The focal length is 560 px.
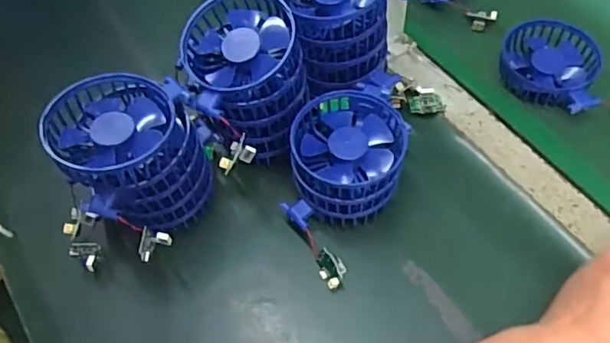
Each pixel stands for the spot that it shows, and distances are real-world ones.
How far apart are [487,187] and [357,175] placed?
124 millimetres

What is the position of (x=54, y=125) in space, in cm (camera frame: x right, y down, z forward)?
(-17.4, -3.2, 38.7)

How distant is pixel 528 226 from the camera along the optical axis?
0.449 m

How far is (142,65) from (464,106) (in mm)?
333

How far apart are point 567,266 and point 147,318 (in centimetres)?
33.1

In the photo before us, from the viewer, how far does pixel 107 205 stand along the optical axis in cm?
38.9

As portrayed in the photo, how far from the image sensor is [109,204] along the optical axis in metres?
0.389

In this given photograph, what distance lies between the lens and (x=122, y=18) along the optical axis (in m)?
0.619

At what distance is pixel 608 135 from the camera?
51.2 cm

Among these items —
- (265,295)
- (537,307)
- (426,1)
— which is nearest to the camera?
(537,307)

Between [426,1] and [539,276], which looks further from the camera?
[426,1]

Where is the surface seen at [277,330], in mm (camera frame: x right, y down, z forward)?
(-22, 124, 436)

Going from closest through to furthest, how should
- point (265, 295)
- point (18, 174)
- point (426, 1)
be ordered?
point (265, 295) < point (18, 174) < point (426, 1)

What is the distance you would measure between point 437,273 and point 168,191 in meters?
0.222

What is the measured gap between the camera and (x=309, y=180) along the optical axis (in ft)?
1.406

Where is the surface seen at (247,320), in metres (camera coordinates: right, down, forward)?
(-0.045, 0.119, 0.444)

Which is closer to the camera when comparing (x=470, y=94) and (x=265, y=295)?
(x=265, y=295)

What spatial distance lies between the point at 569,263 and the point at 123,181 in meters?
0.330

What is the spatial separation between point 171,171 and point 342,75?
0.560 ft

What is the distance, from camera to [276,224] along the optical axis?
0.485 meters

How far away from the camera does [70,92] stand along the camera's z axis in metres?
0.398

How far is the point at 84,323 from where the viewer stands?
44.8cm
